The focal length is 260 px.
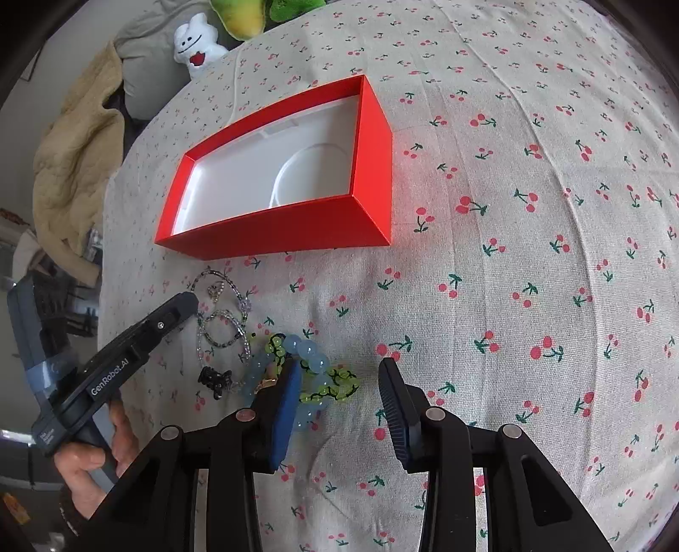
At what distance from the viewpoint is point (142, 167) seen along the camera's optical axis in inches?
14.29

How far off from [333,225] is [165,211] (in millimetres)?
159

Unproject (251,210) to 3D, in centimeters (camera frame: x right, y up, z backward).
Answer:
(-5.7, 5.6, -15.3)

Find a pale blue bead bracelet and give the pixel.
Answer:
[310, 353]

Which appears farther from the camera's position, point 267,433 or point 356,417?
point 356,417

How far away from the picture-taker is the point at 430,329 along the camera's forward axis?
12.3 centimetres

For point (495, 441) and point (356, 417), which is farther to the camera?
point (356, 417)

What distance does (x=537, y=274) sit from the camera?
104 millimetres

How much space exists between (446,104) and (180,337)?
11.61 inches

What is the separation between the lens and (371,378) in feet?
0.438

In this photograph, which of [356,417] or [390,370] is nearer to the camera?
[390,370]

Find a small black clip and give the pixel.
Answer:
(217, 380)

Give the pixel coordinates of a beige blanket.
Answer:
(71, 162)

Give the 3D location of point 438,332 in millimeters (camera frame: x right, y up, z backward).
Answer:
(47, -16, -120)

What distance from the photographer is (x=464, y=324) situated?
116mm

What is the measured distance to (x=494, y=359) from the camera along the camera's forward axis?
0.349 ft

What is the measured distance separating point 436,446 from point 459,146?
0.166 metres

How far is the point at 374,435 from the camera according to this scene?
124 millimetres

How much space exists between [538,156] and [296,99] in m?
0.160

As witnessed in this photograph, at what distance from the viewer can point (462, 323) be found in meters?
0.116
